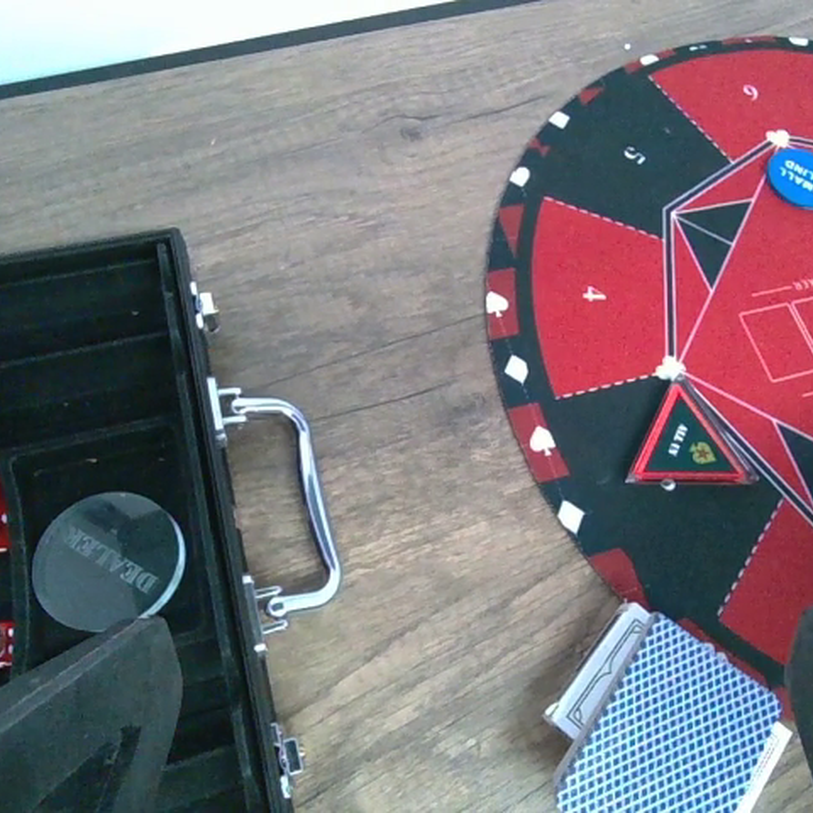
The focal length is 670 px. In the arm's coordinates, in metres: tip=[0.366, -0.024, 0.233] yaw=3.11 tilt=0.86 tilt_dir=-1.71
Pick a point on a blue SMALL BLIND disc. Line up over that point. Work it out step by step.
Blue SMALL BLIND disc: at (803, 178)
Going straight down, the gripper lands at: (426, 688)
Offset right in the picture ≈ 0.243 m
Offset up in the picture ≈ 0.310 m
Picture right, in the arm's axes = (cos(yaw), sin(yaw)) = (cos(3.11), sin(3.11)) = (-1.000, 0.032)
Picture up, in the arm's axes = (-sin(yaw), cos(yaw)) = (-0.032, -1.000)
Move = offset right · picture right + offset up · picture up = 0.243 · (-1.000, 0.032) + 0.310 · (-0.032, -1.000) = (-0.253, -0.302) m
Goal = tip + move = (0.366, -0.024) + (-0.253, -0.302) = (0.113, -0.326) m
Length of the move = √((-0.253)² + (-0.302)²) = 0.394 m
Lined up before moving (within 0.02 m)? 0.394 ≥ 0.02, so no
